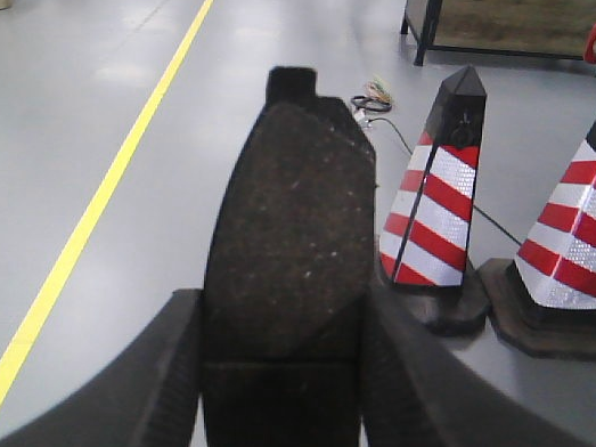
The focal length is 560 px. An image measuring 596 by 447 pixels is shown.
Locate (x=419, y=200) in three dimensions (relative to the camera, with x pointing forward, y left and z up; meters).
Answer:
(1.403, -0.301, 0.058)

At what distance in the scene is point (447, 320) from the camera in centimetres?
148.5

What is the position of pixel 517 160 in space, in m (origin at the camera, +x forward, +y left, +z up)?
(2.373, -0.913, 0.265)

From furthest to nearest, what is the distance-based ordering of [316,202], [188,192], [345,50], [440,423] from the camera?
[345,50] → [188,192] → [316,202] → [440,423]

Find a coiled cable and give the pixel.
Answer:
[373,104]

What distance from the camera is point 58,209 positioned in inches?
71.71

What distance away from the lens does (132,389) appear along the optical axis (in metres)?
0.086

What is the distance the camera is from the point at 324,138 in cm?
13.0

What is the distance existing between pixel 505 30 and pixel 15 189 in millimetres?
2609

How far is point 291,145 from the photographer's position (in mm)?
129

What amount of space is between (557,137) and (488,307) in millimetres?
1361

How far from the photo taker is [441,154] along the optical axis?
4.407ft

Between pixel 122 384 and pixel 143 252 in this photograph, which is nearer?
pixel 122 384

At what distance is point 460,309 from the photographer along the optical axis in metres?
1.512

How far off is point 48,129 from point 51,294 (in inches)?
39.47

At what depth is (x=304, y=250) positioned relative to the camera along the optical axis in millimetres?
120

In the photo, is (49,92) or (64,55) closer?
(49,92)

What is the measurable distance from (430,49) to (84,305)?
2456mm

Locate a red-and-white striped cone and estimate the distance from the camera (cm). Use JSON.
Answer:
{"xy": [435, 218], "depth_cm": 142.3}
